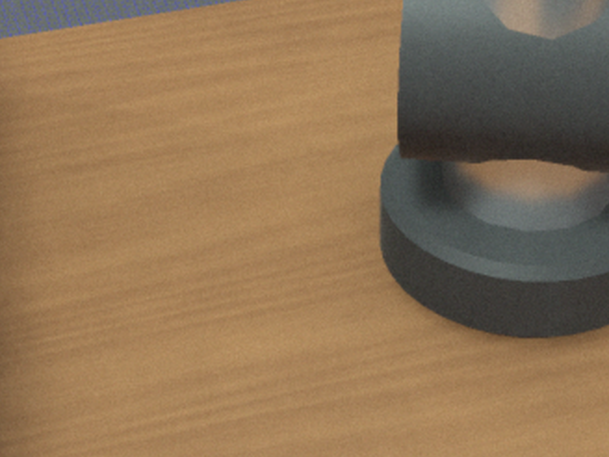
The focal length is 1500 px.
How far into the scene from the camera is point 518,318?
0.548m

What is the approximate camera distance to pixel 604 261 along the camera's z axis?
1.769 feet

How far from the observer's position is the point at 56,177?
2.116ft

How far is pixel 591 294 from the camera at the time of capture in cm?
54.3

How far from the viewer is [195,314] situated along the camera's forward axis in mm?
573

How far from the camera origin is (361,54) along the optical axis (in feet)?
2.356
